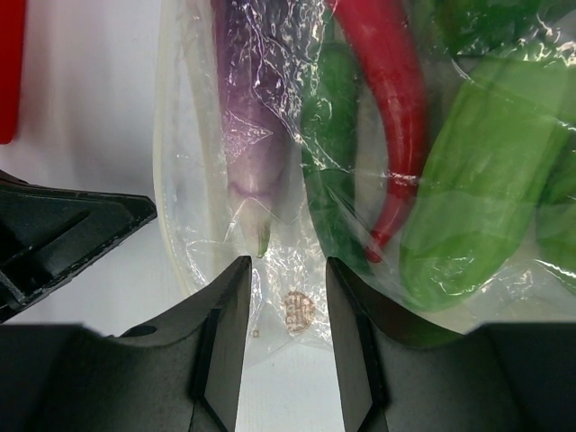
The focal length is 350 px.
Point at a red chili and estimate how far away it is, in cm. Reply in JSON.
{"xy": [374, 24], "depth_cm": 15.7}
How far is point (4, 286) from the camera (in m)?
0.182
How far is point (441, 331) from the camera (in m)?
0.074
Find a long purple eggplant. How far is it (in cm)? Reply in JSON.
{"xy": [250, 85], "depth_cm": 17.5}
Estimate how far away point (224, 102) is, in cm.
18.2
